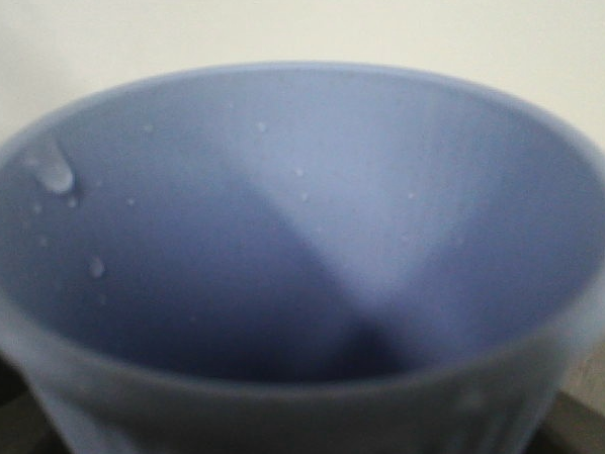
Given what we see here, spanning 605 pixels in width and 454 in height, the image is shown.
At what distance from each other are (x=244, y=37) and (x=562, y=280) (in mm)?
358

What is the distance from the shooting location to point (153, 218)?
3.83 inches

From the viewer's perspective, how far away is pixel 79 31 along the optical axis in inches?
15.88

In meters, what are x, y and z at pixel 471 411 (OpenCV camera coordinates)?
(0.025, 0.027, 0.074)

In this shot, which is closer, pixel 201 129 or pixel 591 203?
pixel 591 203

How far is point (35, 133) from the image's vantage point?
0.08 m

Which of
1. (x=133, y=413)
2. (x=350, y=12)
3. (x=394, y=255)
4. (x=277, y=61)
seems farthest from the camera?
(x=277, y=61)

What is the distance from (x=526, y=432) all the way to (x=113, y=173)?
7.7 cm

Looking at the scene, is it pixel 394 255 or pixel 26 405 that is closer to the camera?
pixel 26 405

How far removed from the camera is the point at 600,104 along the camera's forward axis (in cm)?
36.4

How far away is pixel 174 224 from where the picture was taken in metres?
0.10

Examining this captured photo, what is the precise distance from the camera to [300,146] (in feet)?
0.34

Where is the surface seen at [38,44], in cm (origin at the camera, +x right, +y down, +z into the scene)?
(-22.3, -15.4, 41.7)

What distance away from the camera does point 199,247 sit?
0.346ft

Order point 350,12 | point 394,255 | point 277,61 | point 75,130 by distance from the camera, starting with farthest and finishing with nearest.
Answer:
point 277,61 > point 350,12 > point 394,255 > point 75,130

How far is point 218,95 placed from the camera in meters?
0.10

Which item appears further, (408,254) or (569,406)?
(408,254)

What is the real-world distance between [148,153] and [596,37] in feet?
1.16

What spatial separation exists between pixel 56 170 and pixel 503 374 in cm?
7.2

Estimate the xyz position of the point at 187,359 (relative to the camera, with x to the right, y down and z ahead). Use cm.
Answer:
(-2.1, 2.4, 9.1)

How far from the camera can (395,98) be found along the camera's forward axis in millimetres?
95

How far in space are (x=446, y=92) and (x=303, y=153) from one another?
30 mm
